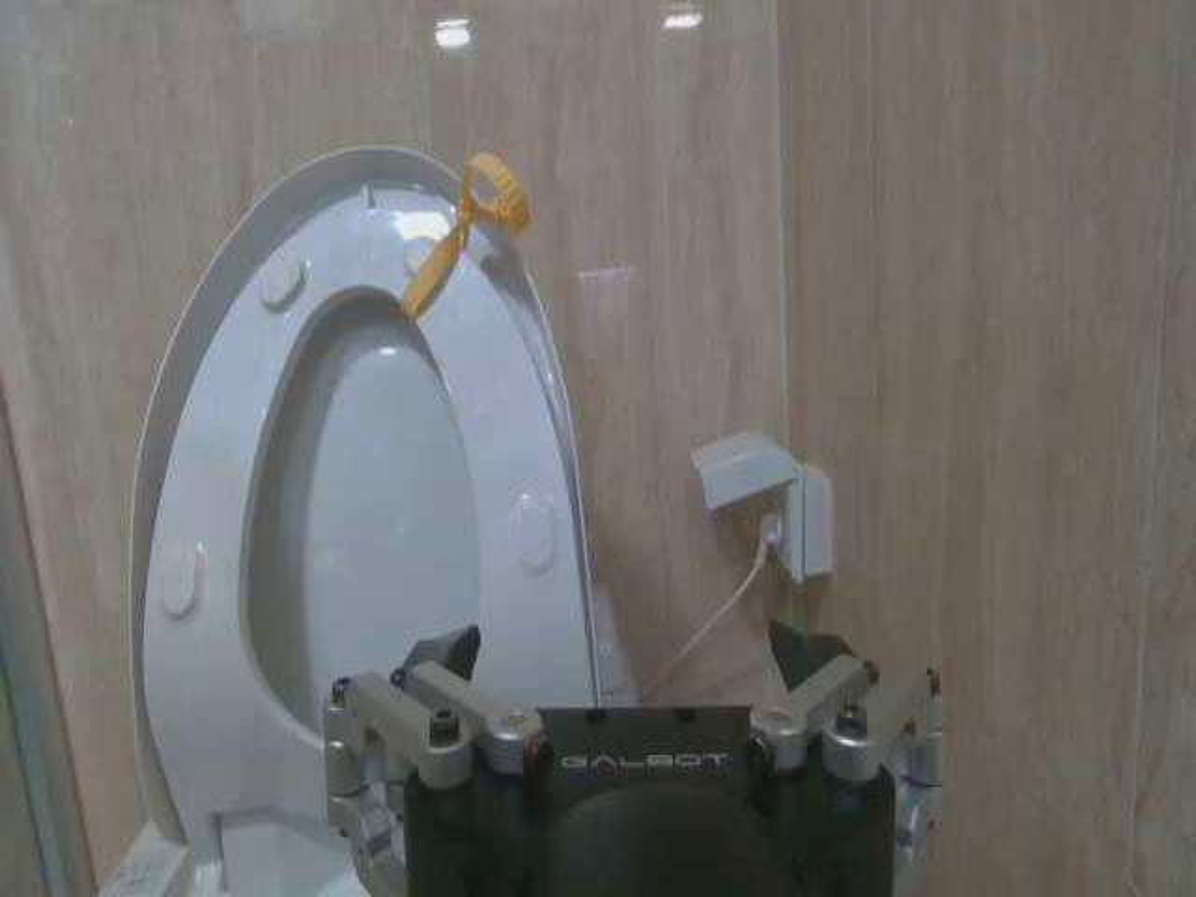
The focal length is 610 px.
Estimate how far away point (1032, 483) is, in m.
0.377
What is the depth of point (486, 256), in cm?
53.3
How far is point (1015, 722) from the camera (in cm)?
40.0
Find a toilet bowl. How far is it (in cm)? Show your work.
Pixel: (355, 490)
Opposite edges: (134, 536), (579, 505)
Span in the image = sqrt((579 - 134)^2 + (536 - 505)^2) = 446 px
Physical span ≈ 39.4 cm
Depth = focal length * physical span / span in the image = 610 * 39.4 / 446 = 53.9 cm
